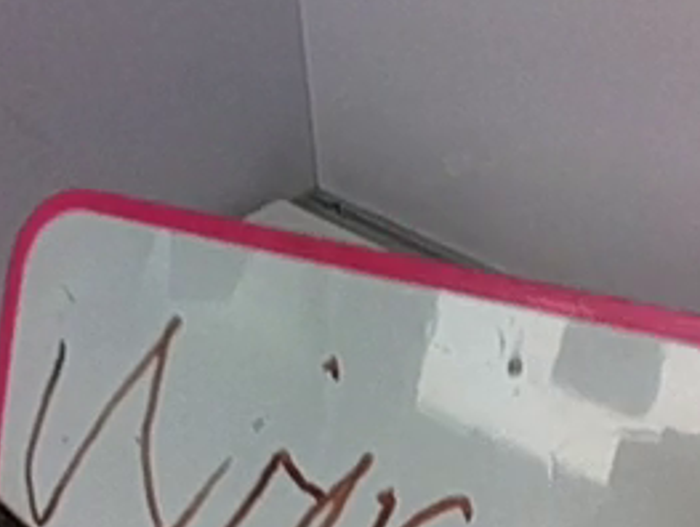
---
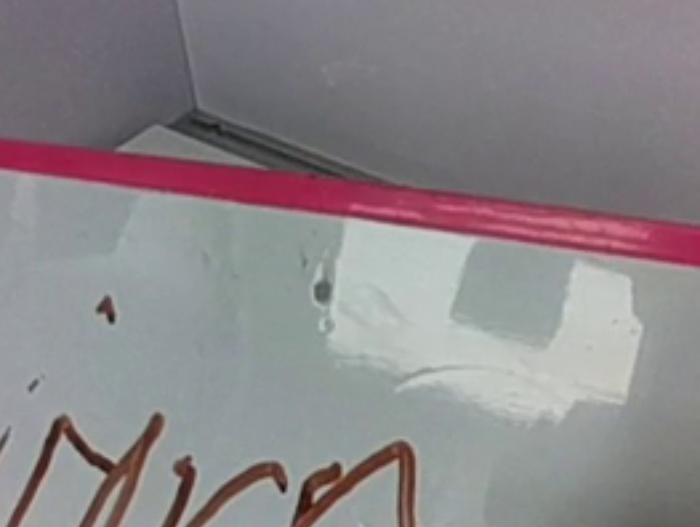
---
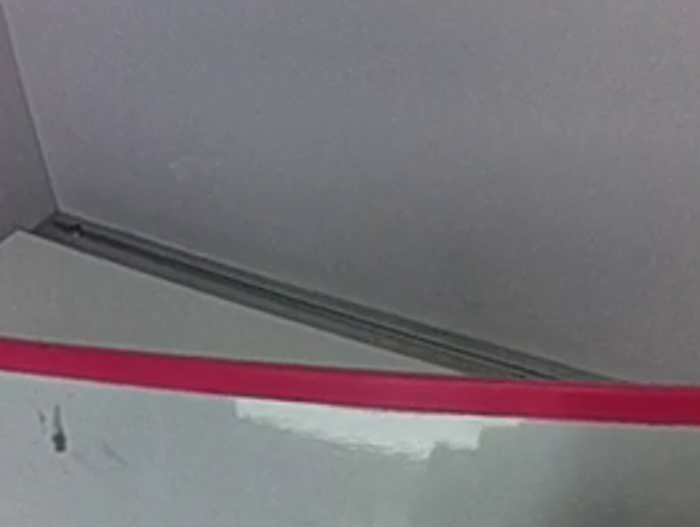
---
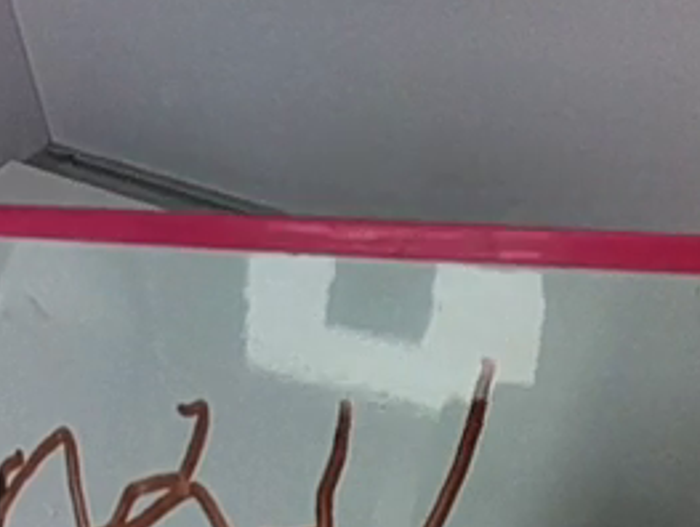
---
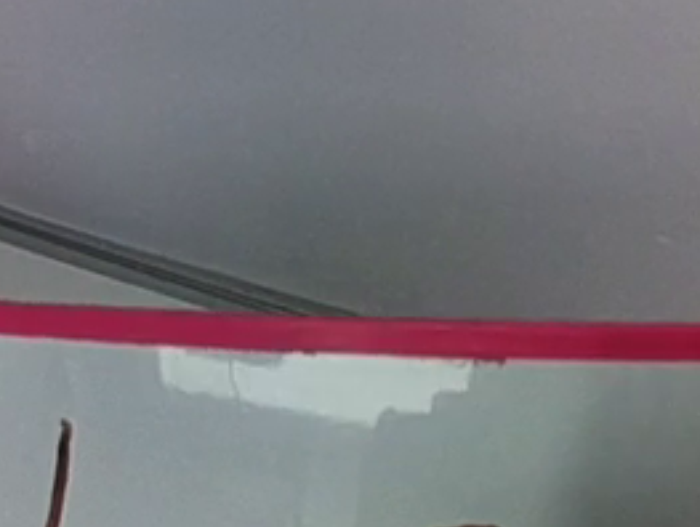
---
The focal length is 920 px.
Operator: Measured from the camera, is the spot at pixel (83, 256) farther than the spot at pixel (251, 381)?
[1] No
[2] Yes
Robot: [2]
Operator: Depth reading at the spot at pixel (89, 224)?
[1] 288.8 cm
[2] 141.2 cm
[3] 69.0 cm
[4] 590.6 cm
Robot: [3]
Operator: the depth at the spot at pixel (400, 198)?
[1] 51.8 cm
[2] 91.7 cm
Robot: [1]
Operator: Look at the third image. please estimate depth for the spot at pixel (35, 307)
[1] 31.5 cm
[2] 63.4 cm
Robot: [2]
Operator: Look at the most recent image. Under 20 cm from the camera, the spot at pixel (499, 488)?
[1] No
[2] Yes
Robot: [2]
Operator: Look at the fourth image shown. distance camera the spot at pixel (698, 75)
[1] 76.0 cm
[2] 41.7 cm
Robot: [2]
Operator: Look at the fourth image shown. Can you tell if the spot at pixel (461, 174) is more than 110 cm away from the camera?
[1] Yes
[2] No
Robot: [2]
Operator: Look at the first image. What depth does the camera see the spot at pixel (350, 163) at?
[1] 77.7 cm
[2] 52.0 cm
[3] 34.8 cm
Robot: [1]
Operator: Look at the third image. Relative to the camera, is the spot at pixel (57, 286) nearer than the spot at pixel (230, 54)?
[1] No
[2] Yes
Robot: [1]
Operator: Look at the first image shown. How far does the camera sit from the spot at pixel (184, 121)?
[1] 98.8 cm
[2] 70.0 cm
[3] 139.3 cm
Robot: [2]
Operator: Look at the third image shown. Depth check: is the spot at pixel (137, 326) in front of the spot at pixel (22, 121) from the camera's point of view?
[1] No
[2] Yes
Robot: [2]
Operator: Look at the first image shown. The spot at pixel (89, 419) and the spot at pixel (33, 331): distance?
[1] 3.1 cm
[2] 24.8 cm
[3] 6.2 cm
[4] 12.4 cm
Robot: [1]
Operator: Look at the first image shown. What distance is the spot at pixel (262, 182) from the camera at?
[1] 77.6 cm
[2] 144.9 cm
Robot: [1]
